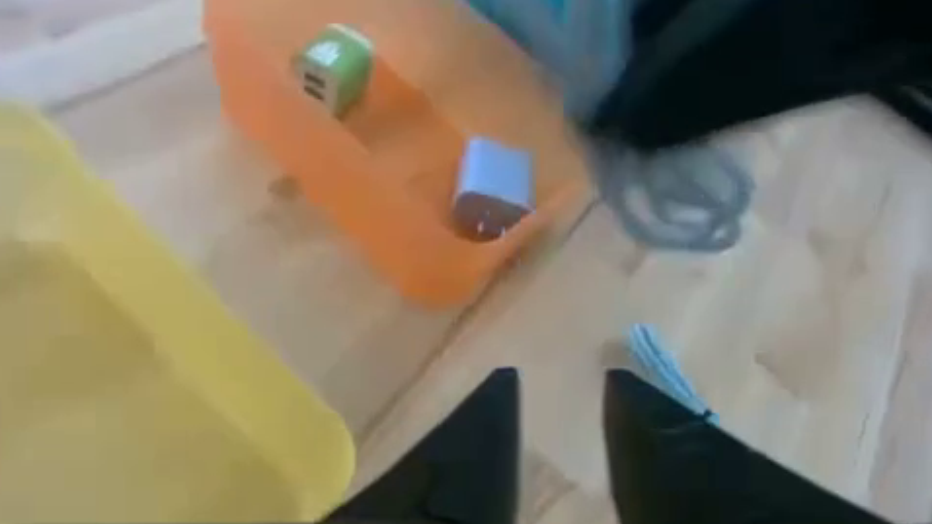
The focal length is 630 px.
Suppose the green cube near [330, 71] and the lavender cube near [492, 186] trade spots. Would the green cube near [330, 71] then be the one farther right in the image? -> yes
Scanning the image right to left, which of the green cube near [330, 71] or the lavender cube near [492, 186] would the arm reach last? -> the green cube
